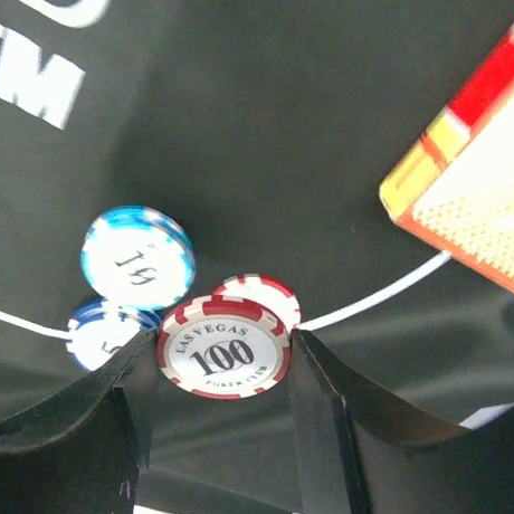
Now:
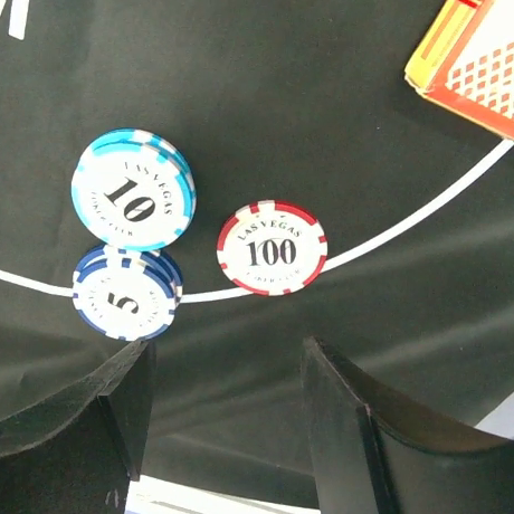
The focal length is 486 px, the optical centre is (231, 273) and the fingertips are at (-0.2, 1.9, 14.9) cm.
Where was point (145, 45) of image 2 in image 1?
[168, 148]
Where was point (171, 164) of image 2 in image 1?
[177, 244]
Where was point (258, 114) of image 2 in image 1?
[255, 208]
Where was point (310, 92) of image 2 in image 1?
[301, 195]
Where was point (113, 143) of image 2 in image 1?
[127, 220]
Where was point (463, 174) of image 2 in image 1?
[412, 271]
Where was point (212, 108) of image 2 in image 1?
[218, 200]
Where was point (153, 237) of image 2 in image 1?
[153, 300]
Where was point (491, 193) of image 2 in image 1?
[433, 290]
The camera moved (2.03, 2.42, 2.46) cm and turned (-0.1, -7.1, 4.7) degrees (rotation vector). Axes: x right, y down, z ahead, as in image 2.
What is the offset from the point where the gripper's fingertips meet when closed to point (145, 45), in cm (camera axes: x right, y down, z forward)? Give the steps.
Same point in image 1: (168, 148)
Lens distortion: small
Without the rotation = (168, 148) rotated by (0.1, 7.1, -4.7) degrees = (219, 151)
Parallax in y = 151 − 45 = 106 px
Pixels from centre = 151 − 273 = -122 px
Depth = (focal length × move down − pixels from centre × move ahead) / parallax = (486 × 2.42 − (-122) × 2.46) / 106 = (1176.12 − (-300.12)) / 106 = 1476.24 / 106 = 13.9 cm
Right of the camera = (x − centre x) × depth / focal length = (145 − 231) × 13.9 / 486 = -2.5 cm
Down from the camera = (y − centre y) × depth / focal length = (45 − 273) × 13.9 / 486 = -6.5 cm
Offset = (right, down, depth) − fingertips = (-2.5, -6.5, 13.9) − (-0.2, 1.9, 14.9) = (-2.3, -8.4, -1.0) cm
Would the fingertips close on that exact spot? no
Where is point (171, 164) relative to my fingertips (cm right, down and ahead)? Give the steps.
Same point in image 1: (177, 244)
Lens distortion: small
Without the rotation = (177, 244) rotated by (0.1, 7.1, -4.7) degrees = (235, 245)
Parallax in y = 245 − 164 = 81 px
Pixels from centre = 245 − 273 = -28 px
Depth = (focal length × move down − pixels from centre × move ahead) / parallax = (486 × 2.42 − (-28) × 2.46) / 81 = (1176.12 − (-68.88)) / 81 = 1245 / 81 = 15.4 cm
Right of the camera = (x − centre x) × depth / focal length = (171 − 231) × 15.4 / 486 = -1.9 cm
Down from the camera = (y − centre y) × depth / focal length = (164 − 273) × 15.4 / 486 = -3.5 cm
Offset = (right, down, depth) − fingertips = (-1.9, -3.5, 15.4) − (-0.2, 1.9, 14.9) = (-1.7, -5.4, 0.5) cm
Would the fingertips close on that exact spot? no
